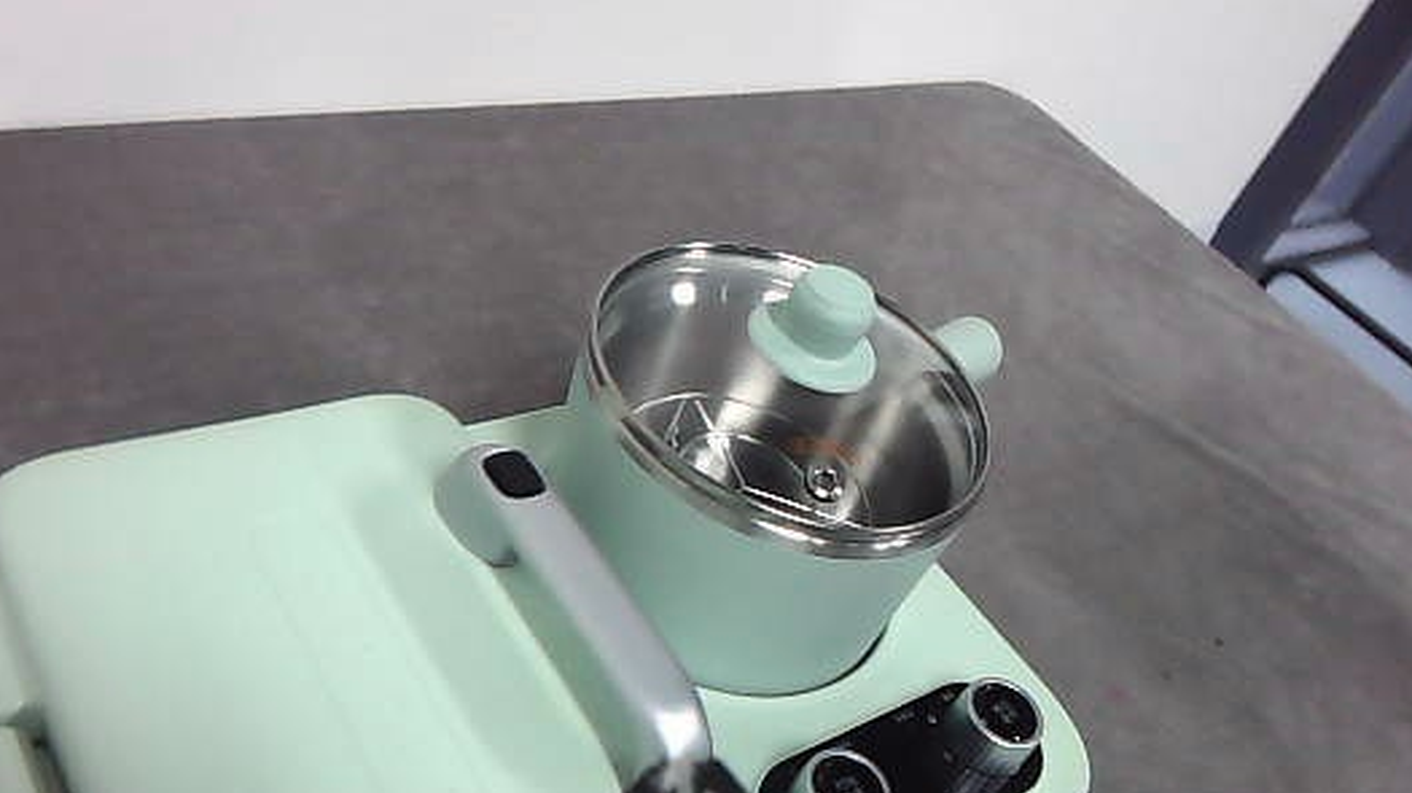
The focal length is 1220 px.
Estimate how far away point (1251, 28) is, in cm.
128.5
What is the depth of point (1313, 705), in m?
0.635
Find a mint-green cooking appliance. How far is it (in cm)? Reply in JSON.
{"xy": [278, 751], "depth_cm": 35.0}
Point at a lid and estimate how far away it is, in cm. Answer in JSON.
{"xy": [762, 385], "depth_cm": 44.5}
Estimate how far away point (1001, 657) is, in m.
0.510
